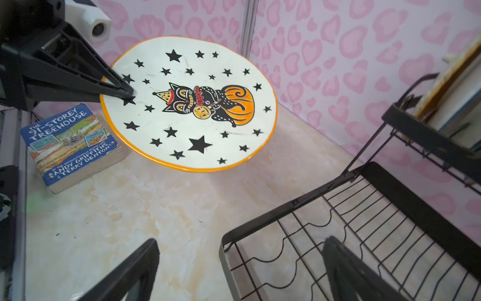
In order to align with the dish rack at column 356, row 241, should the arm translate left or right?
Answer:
right
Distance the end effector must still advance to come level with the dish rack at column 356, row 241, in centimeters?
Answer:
15.7 centimeters
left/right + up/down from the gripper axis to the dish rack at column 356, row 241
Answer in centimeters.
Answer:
right 23.5 centimeters, down 21.1 centimeters
